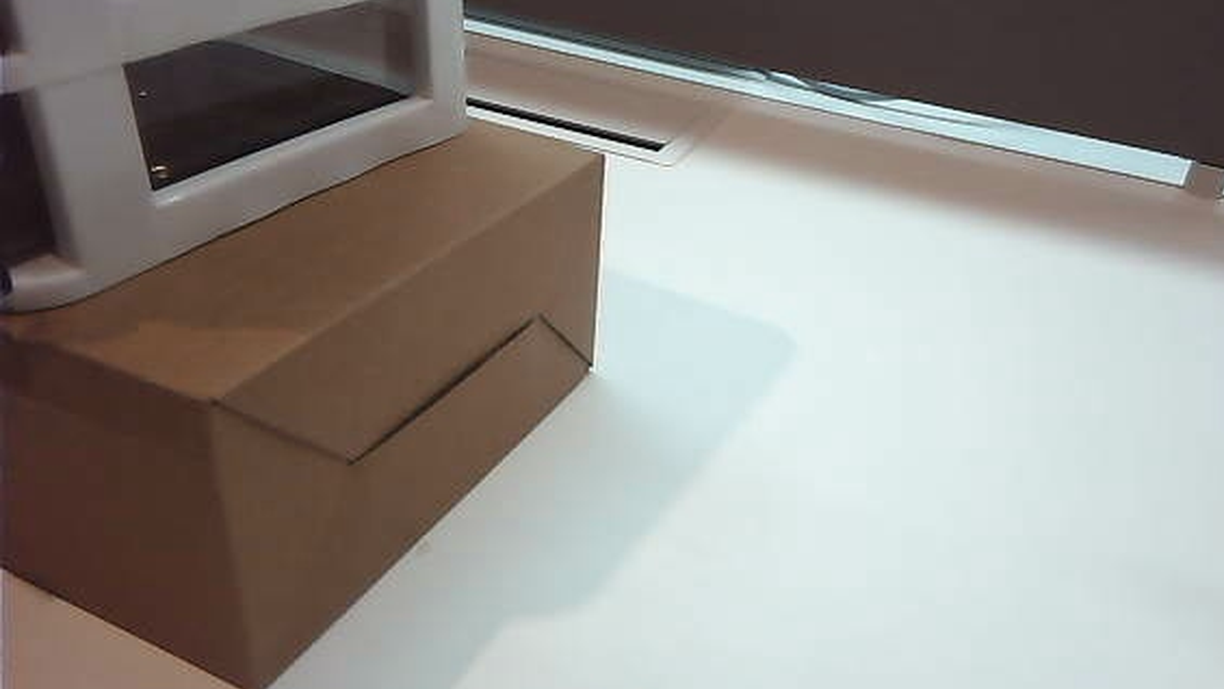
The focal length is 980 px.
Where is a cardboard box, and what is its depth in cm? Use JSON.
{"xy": [239, 427], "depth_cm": 21.1}
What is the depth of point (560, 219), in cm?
31.7
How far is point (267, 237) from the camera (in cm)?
26.1
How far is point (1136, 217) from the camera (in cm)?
57.3
